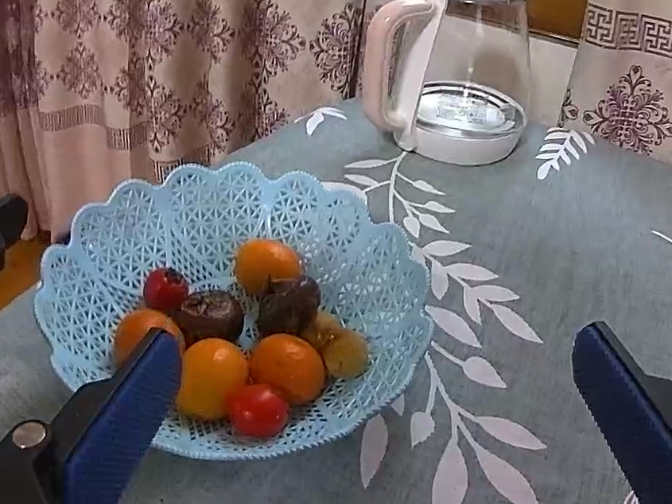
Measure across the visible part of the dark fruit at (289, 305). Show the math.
Actual size ≈ 3.3 cm
Edge pixels: (260, 306), (319, 305)
Apparent size = √((319 - 260)² + (306 - 305)²) = 59 px
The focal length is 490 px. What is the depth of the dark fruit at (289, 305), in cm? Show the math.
Distance from the camera = focal length × actual size / apparent size = 490 × 3.3 / 59 = 27.4 cm
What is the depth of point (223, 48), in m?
0.758
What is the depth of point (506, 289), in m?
0.337
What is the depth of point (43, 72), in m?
0.997
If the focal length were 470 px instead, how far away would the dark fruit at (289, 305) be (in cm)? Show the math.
Distance from the camera = focal length × actual size / apparent size = 470 × 3.3 / 59 = 26.3 cm
